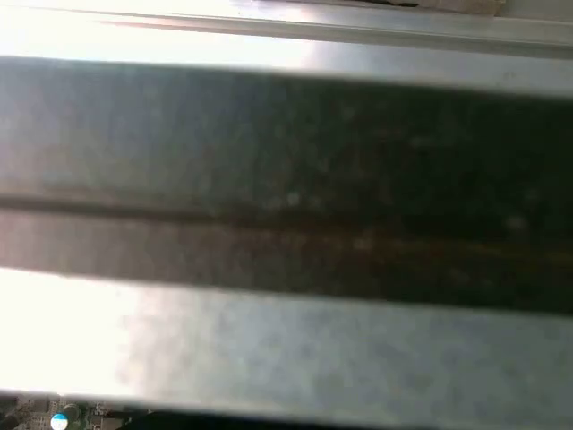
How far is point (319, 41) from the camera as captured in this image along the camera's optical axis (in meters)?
0.202

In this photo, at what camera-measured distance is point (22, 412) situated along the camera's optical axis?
6.45 inches

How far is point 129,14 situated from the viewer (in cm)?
20.5

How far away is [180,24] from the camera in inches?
8.04

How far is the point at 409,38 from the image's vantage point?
0.662 ft

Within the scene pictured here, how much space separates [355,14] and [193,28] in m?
0.094

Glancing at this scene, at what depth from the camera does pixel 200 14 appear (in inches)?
8.03

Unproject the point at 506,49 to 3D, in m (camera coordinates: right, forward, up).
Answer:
(0.127, 0.201, 0.097)

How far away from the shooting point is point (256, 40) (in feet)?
0.666

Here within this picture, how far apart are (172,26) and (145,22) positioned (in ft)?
0.052

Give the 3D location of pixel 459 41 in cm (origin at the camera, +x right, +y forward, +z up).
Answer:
(10.0, 20.1, 10.2)

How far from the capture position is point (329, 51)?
20.2cm

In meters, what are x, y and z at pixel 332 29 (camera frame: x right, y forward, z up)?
(0.028, 0.203, 0.109)

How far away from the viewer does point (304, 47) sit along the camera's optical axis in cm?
20.2
